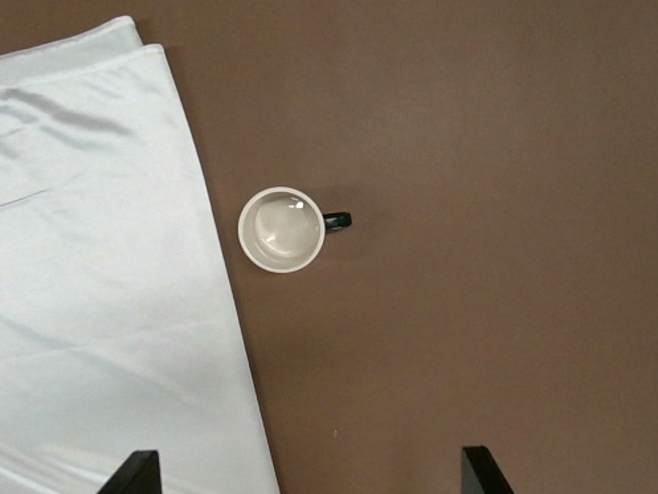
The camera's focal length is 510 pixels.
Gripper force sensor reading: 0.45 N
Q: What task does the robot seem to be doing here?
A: Possibly reaching for the mug
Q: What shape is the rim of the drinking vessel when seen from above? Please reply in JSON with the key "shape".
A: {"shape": "circle"}
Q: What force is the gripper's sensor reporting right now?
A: The gripper's force sensor is reporting 0.45 N.
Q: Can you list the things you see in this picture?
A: There is a mug with a dark handle, a shiny white cloth, a brown surface and two dark gripper fingers.
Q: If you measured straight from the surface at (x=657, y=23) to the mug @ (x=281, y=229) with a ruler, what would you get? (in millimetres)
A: 527
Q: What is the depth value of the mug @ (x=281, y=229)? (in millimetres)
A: 658
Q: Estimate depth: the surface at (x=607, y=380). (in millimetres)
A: 675
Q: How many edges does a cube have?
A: Twelve edges
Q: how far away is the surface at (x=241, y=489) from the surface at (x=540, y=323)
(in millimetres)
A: 466
